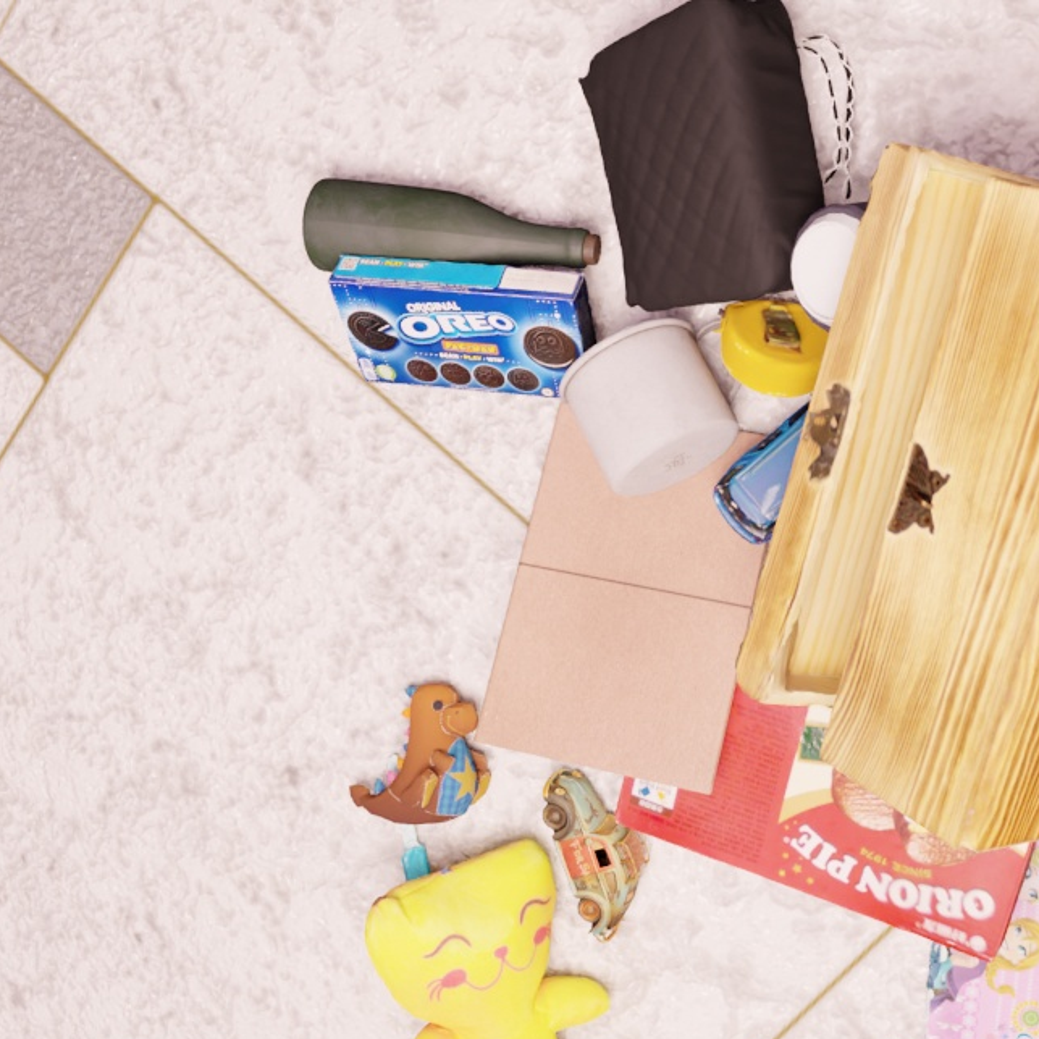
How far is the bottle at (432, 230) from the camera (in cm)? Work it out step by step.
Edges: (302, 234), (596, 234)
Real size: about 17.2 cm
Size in pixels = 596 - 302 = 294 px
Focal length: about 1480 px
Distance from the camera = focal length * real size / size in pixels = 1480 * 17.2 / 294 = 86.6 cm
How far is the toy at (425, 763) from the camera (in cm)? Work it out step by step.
Edges: (451, 685), (376, 816)
Real size: about 9.7 cm
Size in pixels = sqrt((451 - 376)^2 + (816 - 685)^2) = 151 px
Distance from the camera = focal length * real size / size in pixels = 1480 * 9.7 / 151 = 95.1 cm
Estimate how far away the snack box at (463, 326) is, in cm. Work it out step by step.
Edges: (341, 318), (595, 336)
Real size: about 14.9 cm
Size in pixels = sqrt((595 - 341)^2 + (336 - 318)^2) = 255 px
Distance from the camera = focal length * real size / size in pixels = 1480 * 14.9 / 255 = 86.5 cm
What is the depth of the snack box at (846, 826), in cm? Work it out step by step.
Edges: (624, 781), (1008, 925)
Real size: about 23.8 cm
Size in pixels = sqrt((1008 - 624)^2 + (925 - 781)^2) = 410 px
Distance from the camera = focal length * real size / size in pixels = 1480 * 23.8 / 410 = 85.9 cm
